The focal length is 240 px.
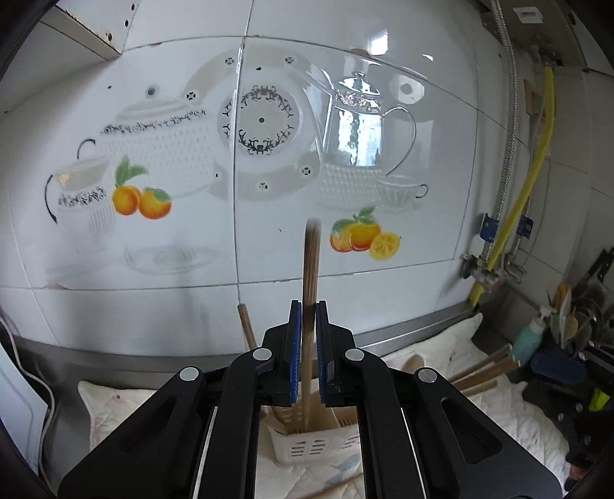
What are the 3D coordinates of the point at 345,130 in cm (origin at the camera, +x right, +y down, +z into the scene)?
(3.6, -11.6, 21.2)

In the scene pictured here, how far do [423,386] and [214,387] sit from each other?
70mm

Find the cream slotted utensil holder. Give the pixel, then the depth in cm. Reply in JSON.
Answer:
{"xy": [307, 449], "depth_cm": 19.1}

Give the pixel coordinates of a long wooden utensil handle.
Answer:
(310, 269)

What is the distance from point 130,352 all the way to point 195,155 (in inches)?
10.73

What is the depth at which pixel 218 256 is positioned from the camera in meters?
0.224

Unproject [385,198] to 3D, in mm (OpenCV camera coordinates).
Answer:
(86, -57, 256)

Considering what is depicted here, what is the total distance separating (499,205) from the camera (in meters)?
0.282

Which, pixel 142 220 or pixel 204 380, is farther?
pixel 142 220

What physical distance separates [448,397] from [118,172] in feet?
0.881

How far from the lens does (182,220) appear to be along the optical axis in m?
0.198

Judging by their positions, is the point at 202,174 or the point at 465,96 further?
the point at 465,96

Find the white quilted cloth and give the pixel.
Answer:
(518, 422)

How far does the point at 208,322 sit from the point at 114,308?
0.406ft

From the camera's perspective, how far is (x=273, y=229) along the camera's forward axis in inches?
9.10

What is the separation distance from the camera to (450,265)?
34.8 centimetres

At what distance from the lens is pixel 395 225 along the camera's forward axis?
10.88 inches

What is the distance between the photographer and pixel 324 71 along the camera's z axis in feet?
0.590

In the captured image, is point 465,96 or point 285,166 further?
point 465,96

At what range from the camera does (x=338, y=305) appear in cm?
29.9
